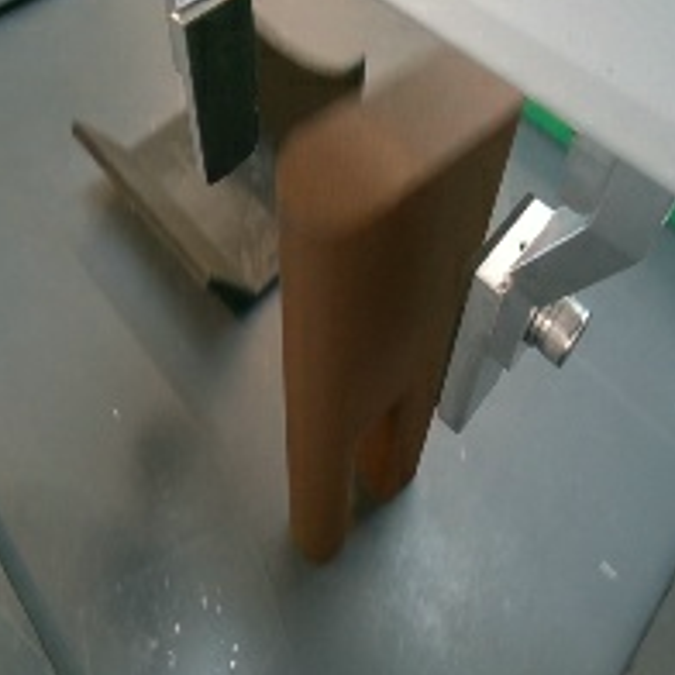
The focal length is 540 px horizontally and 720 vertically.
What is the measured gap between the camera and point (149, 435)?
248 mm

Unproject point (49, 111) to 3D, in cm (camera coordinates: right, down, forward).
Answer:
(-19.1, -11.3, 34.8)

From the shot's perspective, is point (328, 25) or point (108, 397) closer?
point (108, 397)

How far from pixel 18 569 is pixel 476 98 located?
0.729 ft

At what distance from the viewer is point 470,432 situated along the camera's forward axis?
25.9cm

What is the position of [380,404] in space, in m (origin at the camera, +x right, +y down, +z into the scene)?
(0.013, 0.016, 0.169)

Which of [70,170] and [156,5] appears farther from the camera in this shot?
[156,5]

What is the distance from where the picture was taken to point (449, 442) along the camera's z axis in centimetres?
25.7

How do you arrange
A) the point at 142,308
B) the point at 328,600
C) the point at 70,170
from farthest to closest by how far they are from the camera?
the point at 70,170
the point at 142,308
the point at 328,600

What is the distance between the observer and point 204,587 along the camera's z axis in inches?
8.64

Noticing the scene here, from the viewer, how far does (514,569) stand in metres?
0.23

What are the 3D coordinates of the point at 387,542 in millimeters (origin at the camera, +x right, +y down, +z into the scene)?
(22, 67, 233)

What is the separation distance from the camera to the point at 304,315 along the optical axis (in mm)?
125

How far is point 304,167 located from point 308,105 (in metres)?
0.20

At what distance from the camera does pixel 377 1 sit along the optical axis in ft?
1.39

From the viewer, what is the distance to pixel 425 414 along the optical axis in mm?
206

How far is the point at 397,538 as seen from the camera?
0.768 feet

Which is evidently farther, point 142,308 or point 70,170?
point 70,170

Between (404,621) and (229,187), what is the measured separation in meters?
0.20

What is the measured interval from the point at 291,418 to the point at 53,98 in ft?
0.97

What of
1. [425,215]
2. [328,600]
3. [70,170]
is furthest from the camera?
[70,170]

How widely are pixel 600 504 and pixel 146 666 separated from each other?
0.20 metres

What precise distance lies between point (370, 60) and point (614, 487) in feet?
0.87
